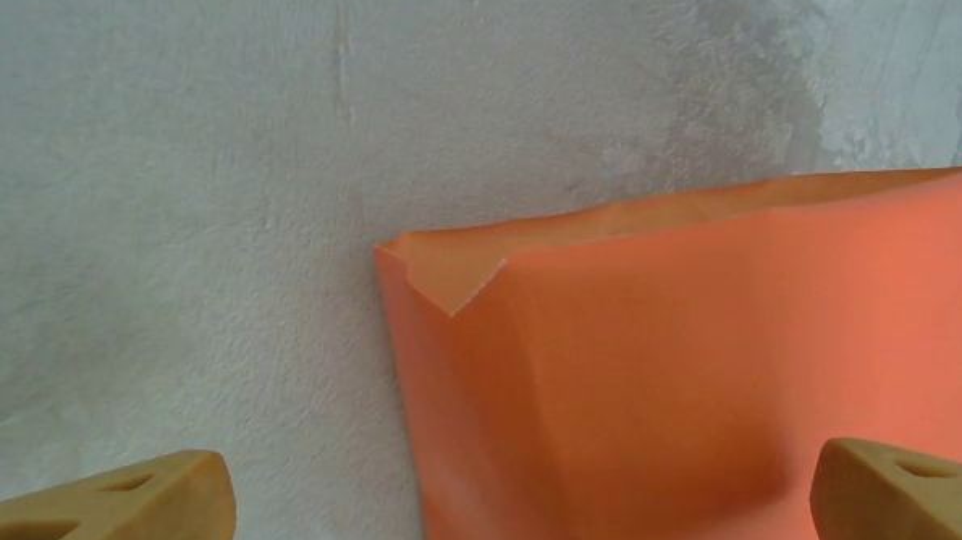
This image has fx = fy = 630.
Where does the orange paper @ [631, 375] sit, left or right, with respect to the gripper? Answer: Right.
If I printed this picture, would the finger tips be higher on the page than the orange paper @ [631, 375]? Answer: No.
